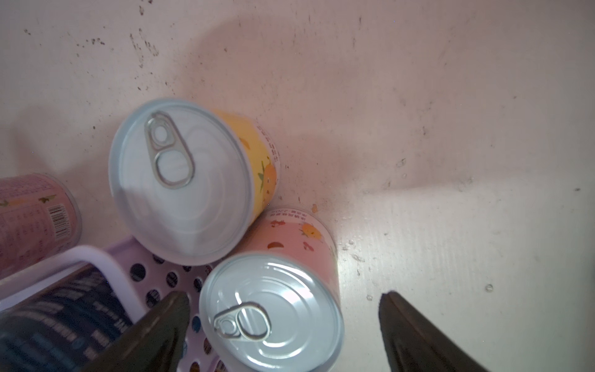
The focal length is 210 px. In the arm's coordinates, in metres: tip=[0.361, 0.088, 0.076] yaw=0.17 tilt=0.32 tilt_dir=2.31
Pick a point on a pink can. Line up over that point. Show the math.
Pink can: pixel (270, 315)
Spot straight below the gripper: (291, 292)
Error right in the image ≈ -0.012 m
Error up in the image ≈ -0.014 m
Image right, in the arm's axes = (cos(yaw), sin(yaw)) = (cos(0.17), sin(0.17)) = (0.986, 0.169)
Image up, in the arm's axes = (-sin(yaw), cos(yaw)) = (-0.169, 0.986)
Move = error right · image right + error up · image up = -0.012 · (0.986, 0.169) + (-0.014) · (-0.169, 0.986) = (-0.009, -0.016) m
New position = tip + move = (0.361, 0.088) + (-0.009, -0.016) = (0.352, 0.072) m
Length of the move = √((-0.009)² + (-0.016)²) = 0.018 m
Lined up before the move (within 0.02 m)? 0.018 < 0.02, so yes
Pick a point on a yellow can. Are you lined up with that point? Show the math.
Yellow can: pixel (180, 180)
Spot straight below the gripper: (291, 292)
Error right in the image ≈ -0.055 m
Error up in the image ≈ 0.051 m
Image right, in the arm's axes = (cos(yaw), sin(yaw)) = (cos(0.17), sin(0.17)) = (0.986, 0.169)
Image up, in the arm's axes = (-sin(yaw), cos(yaw)) = (-0.169, 0.986)
Move = error right · image right + error up · image up = -0.055 · (0.986, 0.169) + 0.051 · (-0.169, 0.986) = (-0.063, 0.041) m
New position = tip + move = (0.361, 0.088) + (-0.063, 0.041) = (0.298, 0.129) m
Length of the move = √((-0.063)² + 0.041²) = 0.075 m
Lined up (within 0.02 m)? 0.075 ≥ 0.02, so no
